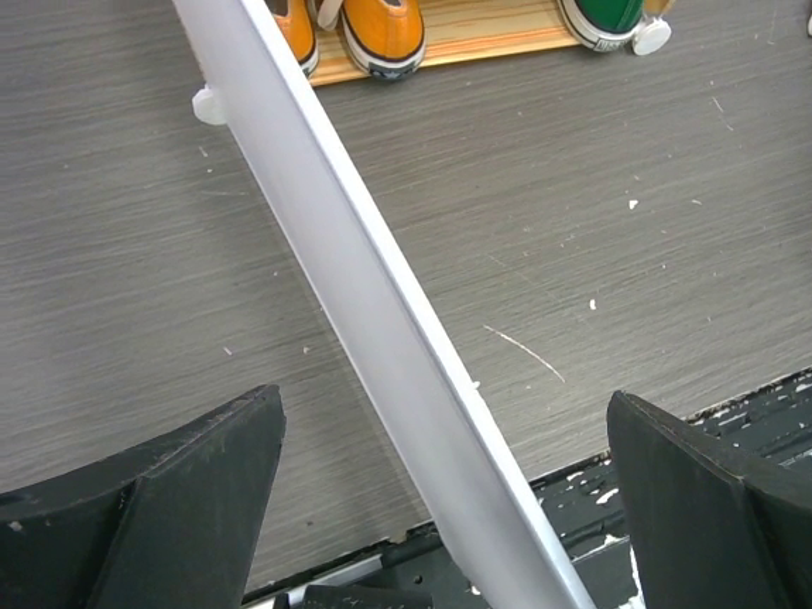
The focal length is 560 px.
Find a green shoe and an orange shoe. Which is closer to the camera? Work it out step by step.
Green shoe: pixel (603, 21), depth ≈ 48.3 cm
Orange shoe: pixel (384, 23), depth ≈ 41.7 cm
Compare the depths: 41.7 < 48.3
Closer: orange shoe
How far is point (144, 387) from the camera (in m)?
0.396
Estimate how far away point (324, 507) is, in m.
0.398
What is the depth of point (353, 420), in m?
0.416
